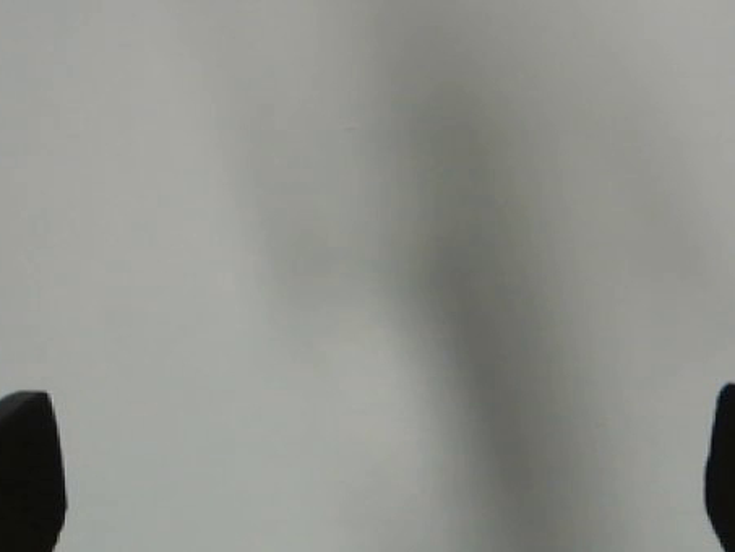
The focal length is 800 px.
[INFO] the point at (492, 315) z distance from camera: 28cm
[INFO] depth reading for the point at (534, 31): 28cm
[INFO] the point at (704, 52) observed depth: 27cm
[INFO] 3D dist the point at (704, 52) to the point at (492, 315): 12cm
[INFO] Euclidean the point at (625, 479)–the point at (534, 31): 16cm
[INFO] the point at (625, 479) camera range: 28cm
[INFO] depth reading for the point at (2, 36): 29cm
